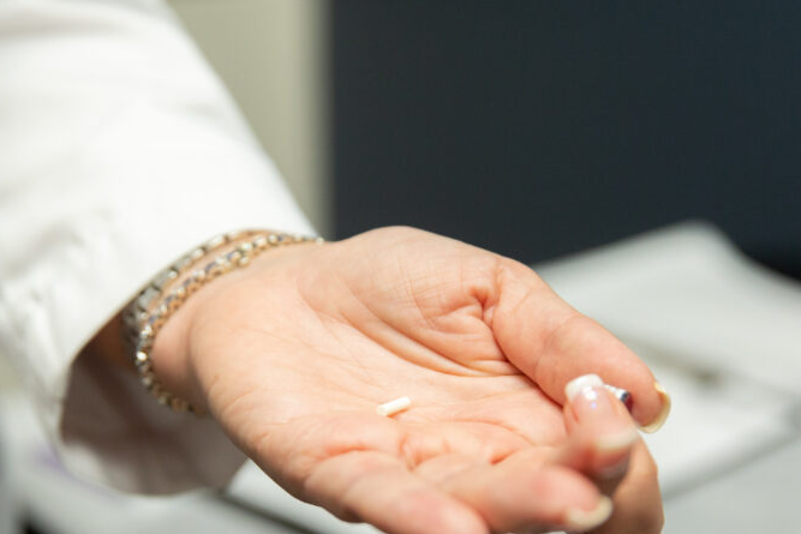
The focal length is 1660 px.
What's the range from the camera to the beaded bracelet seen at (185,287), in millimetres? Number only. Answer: 449
